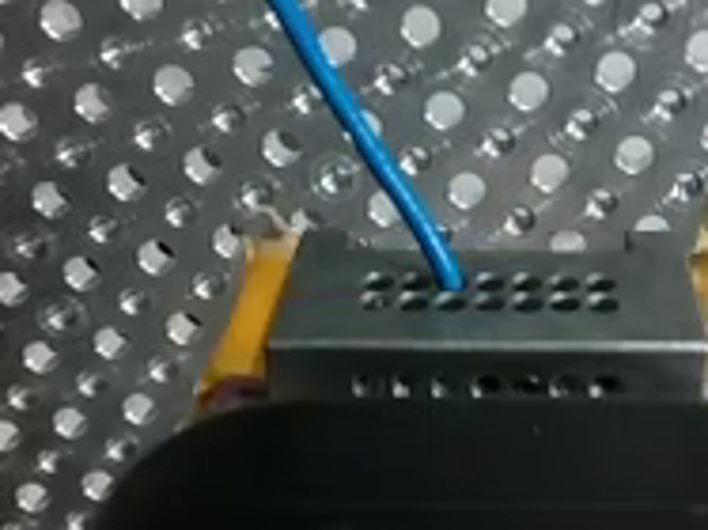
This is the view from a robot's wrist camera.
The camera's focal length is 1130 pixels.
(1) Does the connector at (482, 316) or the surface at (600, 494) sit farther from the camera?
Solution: The connector at (482, 316)
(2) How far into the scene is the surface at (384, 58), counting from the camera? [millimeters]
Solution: ~257 millimeters
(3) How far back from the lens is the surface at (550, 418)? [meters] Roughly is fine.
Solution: ~0.09 meters
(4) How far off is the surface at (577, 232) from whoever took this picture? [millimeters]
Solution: ~266 millimeters
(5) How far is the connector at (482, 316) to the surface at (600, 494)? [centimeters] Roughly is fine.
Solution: ~4 centimeters
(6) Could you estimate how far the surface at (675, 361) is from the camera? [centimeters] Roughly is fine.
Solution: ~11 centimeters
